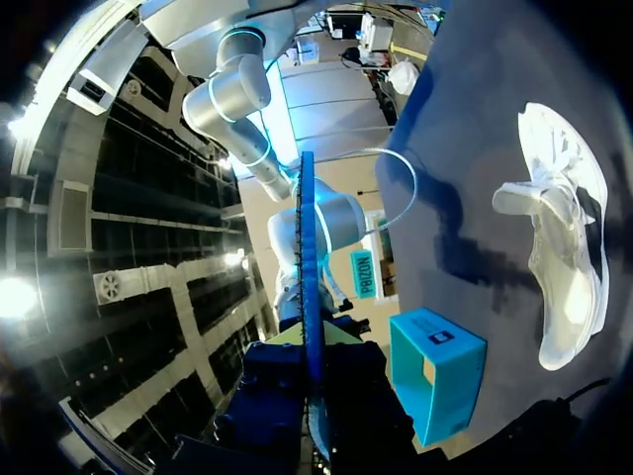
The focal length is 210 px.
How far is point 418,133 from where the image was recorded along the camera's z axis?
0.473 metres

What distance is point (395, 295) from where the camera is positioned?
1.734 m

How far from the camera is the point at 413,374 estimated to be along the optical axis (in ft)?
2.089

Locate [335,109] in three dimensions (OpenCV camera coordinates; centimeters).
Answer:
(24.9, -156.9, 210.0)

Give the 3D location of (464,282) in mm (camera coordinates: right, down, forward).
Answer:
(358, 96, 401)

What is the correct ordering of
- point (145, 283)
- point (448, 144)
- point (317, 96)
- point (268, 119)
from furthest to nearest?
point (145, 283), point (317, 96), point (268, 119), point (448, 144)

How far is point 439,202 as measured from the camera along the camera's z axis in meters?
0.470

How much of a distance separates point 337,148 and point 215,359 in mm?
5794

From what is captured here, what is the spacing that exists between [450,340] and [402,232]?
20.09 inches

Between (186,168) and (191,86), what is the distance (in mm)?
2844

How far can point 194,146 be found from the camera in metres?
4.872

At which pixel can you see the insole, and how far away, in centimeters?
(308, 257), 8.6 centimeters

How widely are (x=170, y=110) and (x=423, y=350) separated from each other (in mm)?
6373

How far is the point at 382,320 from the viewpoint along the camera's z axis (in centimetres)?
246.5

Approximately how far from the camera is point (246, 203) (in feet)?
7.200

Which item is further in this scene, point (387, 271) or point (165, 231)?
point (165, 231)

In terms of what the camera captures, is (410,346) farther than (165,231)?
No

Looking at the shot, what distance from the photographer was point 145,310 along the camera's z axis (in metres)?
3.080
